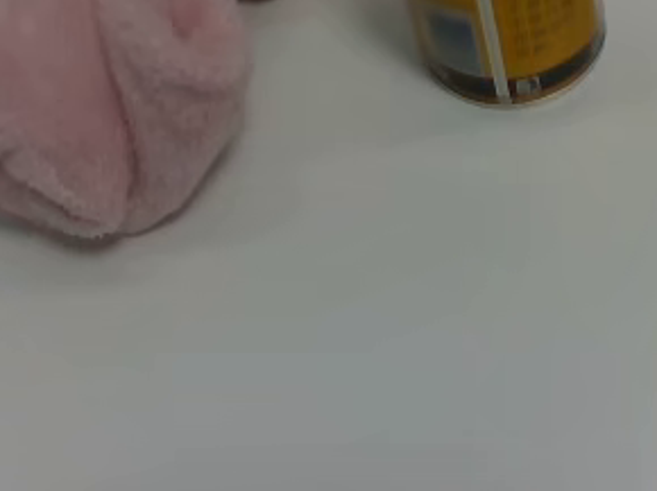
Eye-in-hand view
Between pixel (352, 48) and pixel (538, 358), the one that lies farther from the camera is pixel (352, 48).
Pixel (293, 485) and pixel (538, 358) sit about 2.9 in from each other.
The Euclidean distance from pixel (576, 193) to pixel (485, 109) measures 1.8 in.
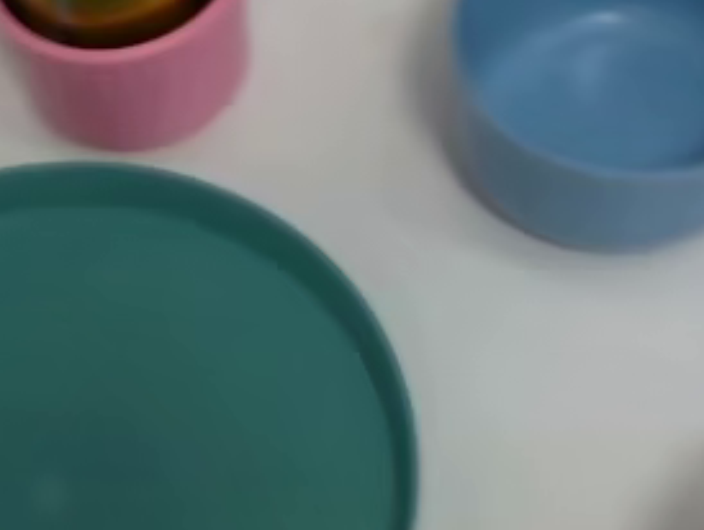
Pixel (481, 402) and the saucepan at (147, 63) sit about 5.8 in from each other.
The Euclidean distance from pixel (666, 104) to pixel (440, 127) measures 2.8 in.
